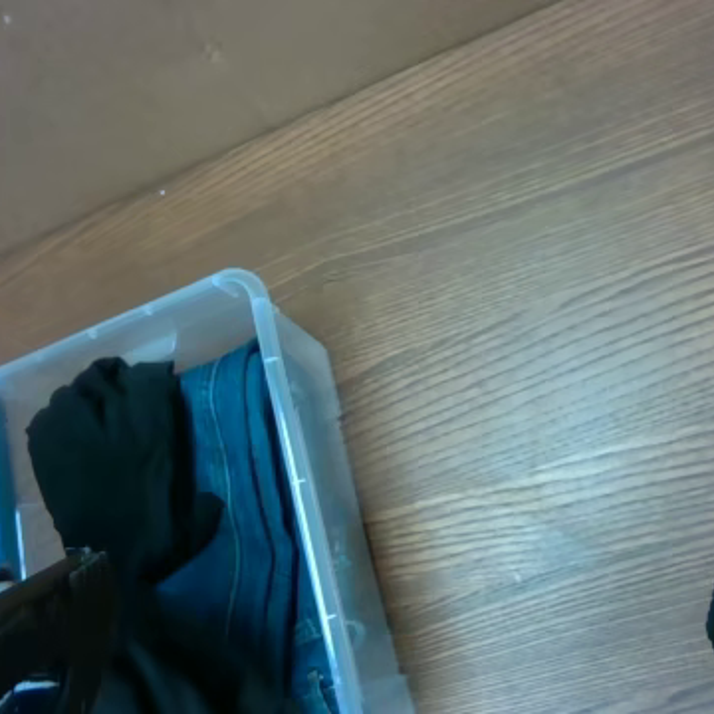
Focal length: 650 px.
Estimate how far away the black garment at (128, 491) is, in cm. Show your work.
Actual size ≈ 16.3 cm
Opposite edges: (85, 369), (159, 578)
Size in the image = √((159 - 85)² + (578 - 369)²) = 222 px
Distance = focal length × actual size / size in the image = 650 × 16.3 / 222 = 47.7 cm
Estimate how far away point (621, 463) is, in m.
0.463
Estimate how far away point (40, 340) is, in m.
0.662
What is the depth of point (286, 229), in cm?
59.4
